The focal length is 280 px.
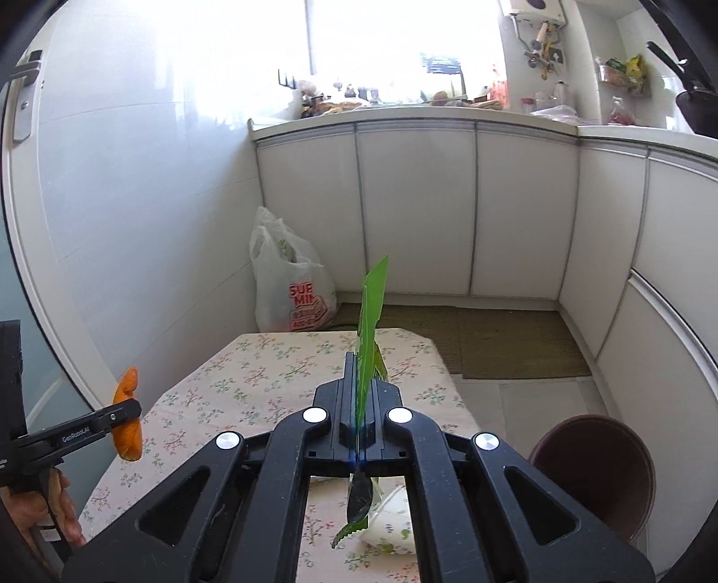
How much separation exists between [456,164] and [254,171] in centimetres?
74.7

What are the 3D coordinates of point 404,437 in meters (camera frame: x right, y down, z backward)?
(0.013, 0.043, -0.073)

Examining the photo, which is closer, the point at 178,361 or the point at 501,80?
the point at 178,361

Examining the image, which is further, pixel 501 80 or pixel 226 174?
pixel 501 80

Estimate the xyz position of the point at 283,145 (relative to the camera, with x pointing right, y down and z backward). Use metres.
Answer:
(-0.285, -0.556, -0.910)

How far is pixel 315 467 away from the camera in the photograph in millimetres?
68

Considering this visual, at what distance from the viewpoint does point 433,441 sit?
6.7cm

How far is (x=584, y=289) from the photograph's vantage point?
72.4 cm

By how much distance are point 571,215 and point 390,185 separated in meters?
0.695

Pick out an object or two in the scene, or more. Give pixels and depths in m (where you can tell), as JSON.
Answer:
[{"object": "crumpled white paper cup", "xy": [386, 529], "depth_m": 0.221}, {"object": "brown trash bin", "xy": [597, 471]}, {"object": "green snack wrapper", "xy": [373, 310], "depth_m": 0.107}]

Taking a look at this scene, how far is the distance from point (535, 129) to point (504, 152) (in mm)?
158

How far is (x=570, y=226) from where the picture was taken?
79.4 cm

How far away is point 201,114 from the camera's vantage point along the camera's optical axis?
62.9 cm

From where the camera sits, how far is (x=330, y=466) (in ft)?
0.221

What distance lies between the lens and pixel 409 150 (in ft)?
2.727

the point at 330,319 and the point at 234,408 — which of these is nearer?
the point at 234,408

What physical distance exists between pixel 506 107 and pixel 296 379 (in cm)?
155.2

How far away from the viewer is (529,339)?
0.891m
